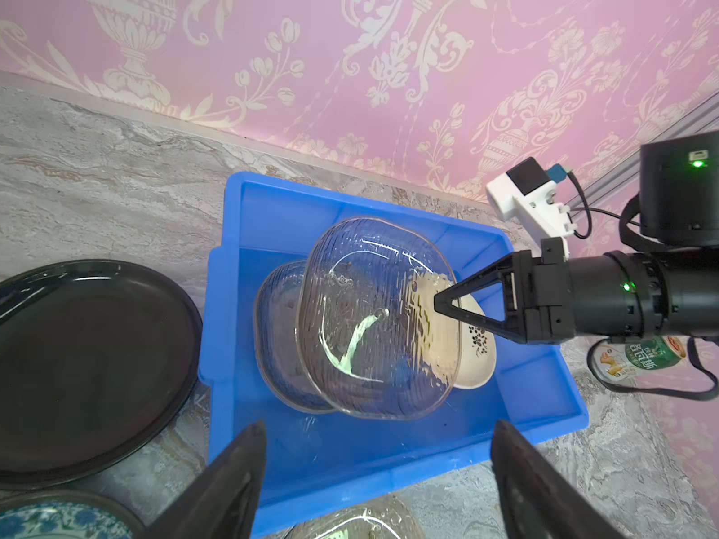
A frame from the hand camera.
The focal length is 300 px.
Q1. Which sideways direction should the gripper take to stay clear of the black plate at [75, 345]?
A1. right

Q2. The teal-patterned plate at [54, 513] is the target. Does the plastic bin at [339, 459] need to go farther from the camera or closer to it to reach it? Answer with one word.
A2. closer

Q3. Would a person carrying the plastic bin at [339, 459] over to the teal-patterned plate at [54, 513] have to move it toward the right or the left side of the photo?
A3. left

